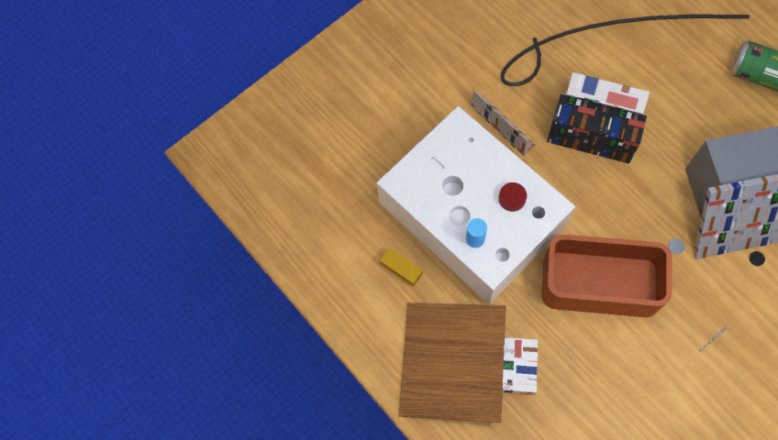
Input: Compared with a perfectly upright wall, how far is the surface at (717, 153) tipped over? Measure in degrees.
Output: ~90°.
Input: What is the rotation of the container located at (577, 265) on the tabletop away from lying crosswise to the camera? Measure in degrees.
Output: ~6°.
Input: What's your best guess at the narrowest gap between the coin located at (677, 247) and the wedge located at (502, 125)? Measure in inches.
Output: ~9 inches.
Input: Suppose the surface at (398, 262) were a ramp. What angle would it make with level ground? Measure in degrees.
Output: ~0°.
